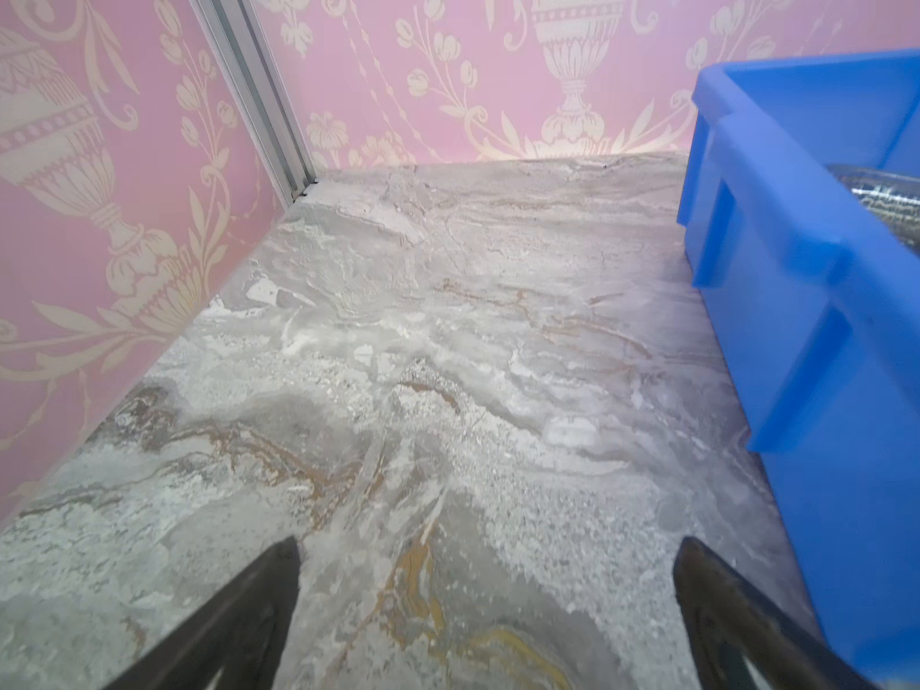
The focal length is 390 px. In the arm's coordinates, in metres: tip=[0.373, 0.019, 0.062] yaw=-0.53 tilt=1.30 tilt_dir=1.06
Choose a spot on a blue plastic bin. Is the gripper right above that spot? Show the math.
Blue plastic bin: pixel (894, 482)
Spot straight below the gripper: (497, 621)
Offset right in the image: about 0.097 m
Offset up in the image: about 0.008 m
Image right, in the arm's axes = (cos(yaw), sin(yaw)) = (cos(-0.53), sin(-0.53)) = (0.863, -0.506)
Image up, in the arm's axes = (-sin(yaw), cos(yaw)) = (0.506, 0.863)
Move = offset right * image right + offset up * image up = 0.097 * (0.863, -0.506) + 0.008 * (0.506, 0.863) = (0.088, -0.042) m
Goal = tip + move = (0.373, 0.019) + (0.088, -0.042) = (0.461, -0.023) m
Length of the move = sqrt(0.088^2 + (-0.042)^2) = 0.098 m
Lined up (within 0.02 m)? 0.098 >= 0.02, so no
